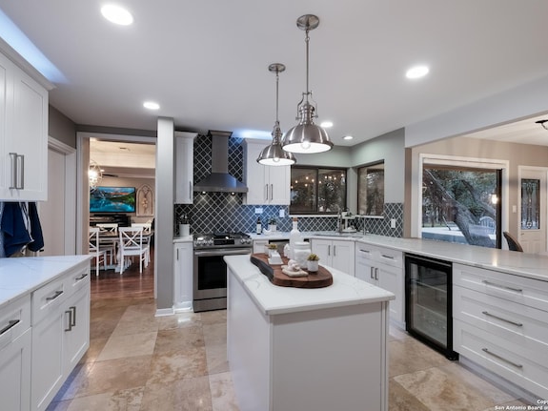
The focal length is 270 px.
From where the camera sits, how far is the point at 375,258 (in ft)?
10.8

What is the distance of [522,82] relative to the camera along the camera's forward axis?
7.45ft

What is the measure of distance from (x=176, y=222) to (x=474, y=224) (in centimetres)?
477

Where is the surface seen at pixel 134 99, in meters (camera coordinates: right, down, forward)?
(-1.43, -1.09, 2.73)

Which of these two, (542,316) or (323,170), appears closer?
(542,316)

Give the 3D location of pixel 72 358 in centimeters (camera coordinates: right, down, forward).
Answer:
(-152, 116, 201)

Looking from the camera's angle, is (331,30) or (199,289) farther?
(199,289)

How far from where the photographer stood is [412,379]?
2.11 meters

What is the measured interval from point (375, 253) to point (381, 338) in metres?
2.05

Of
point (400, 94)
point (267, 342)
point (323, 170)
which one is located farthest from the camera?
point (323, 170)

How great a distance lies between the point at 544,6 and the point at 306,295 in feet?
6.55

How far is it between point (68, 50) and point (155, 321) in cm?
276

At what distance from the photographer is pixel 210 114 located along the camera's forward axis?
3.23m

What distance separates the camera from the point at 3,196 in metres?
1.75

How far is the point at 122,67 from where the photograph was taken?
209 centimetres

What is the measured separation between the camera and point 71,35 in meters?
1.70

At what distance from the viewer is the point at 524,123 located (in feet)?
11.1

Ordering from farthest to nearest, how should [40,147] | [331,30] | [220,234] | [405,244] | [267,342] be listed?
[220,234]
[405,244]
[40,147]
[331,30]
[267,342]

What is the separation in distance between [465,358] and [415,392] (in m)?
0.68

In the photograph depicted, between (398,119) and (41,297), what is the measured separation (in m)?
3.79

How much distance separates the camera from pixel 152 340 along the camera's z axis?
2.68 m

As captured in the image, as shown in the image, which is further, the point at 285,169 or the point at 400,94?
the point at 285,169

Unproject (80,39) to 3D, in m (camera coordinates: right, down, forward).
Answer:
(-1.27, -1.09, 1.74)
